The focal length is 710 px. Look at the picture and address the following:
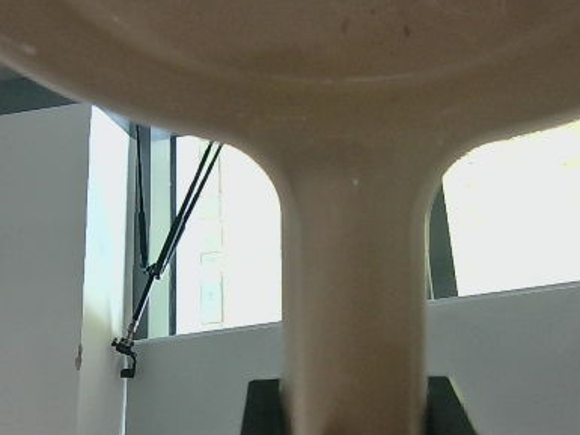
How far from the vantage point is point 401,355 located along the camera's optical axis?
0.133m

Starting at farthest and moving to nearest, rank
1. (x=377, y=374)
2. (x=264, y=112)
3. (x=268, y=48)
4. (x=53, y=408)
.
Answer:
1. (x=53, y=408)
2. (x=268, y=48)
3. (x=264, y=112)
4. (x=377, y=374)

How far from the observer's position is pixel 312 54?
0.611ft

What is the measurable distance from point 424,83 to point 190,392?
1577 millimetres

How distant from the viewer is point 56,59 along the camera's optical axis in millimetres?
151

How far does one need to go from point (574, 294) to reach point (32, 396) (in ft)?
3.941

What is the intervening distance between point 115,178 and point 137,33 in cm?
171.9

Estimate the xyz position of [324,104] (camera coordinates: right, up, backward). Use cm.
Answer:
(0.8, 2.6, -16.5)

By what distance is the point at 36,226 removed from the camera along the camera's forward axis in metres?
1.712

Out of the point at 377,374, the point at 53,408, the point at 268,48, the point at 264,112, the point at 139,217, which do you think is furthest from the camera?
the point at 139,217

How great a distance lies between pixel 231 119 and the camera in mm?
149

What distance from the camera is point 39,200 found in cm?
173.6

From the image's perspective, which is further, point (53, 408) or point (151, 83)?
point (53, 408)

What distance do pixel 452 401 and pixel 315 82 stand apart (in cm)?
9.1

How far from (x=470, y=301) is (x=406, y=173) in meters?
1.487

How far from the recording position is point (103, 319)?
1.677 metres

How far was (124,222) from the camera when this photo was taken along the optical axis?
1.854 metres

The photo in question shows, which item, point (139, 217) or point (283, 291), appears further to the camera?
point (139, 217)

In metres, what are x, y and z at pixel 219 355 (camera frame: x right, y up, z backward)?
(-0.168, -0.330, -1.671)

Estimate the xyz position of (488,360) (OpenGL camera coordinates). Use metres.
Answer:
(0.429, -0.309, -1.503)

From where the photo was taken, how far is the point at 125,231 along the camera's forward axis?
6.087ft
